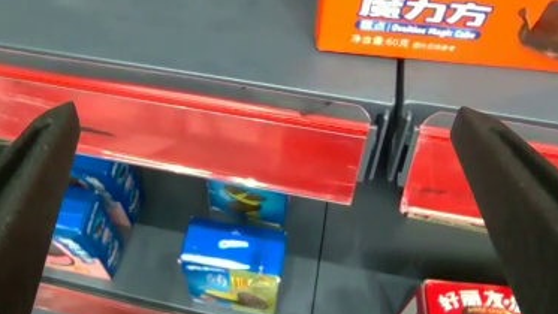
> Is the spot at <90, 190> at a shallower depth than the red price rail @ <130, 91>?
no
